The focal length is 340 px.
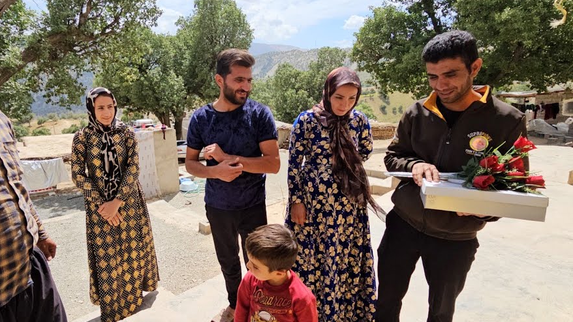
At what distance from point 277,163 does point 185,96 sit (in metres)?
16.4

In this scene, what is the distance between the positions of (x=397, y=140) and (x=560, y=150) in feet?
41.1

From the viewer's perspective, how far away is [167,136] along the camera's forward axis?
28.3ft

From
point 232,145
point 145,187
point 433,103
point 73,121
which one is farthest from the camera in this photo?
point 73,121

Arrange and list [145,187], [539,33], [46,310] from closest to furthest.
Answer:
[46,310] < [145,187] < [539,33]

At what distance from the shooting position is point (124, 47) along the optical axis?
9.69 meters

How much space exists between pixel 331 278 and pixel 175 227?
4.71 metres

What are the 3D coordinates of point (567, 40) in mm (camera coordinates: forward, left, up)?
(13585, -9775, 4329)

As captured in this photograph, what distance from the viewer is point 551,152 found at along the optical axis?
38.2 feet

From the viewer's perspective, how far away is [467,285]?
3292 millimetres

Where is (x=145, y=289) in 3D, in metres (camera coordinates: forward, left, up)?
(3.30, 1.42, -1.29)

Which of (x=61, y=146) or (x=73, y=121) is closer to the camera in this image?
(x=61, y=146)

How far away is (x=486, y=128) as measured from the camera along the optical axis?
192 centimetres

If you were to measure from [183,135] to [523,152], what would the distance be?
690 inches

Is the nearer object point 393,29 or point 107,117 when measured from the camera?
point 107,117

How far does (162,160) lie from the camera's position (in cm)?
874

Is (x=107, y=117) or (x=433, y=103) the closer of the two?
(x=433, y=103)

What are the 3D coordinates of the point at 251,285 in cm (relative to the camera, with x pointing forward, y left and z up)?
(183, 20, -66)

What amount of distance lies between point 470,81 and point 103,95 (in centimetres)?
281

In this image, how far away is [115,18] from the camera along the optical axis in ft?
30.0

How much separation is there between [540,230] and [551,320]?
7.75 feet

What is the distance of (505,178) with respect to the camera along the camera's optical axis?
175 cm

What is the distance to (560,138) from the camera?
1706 cm
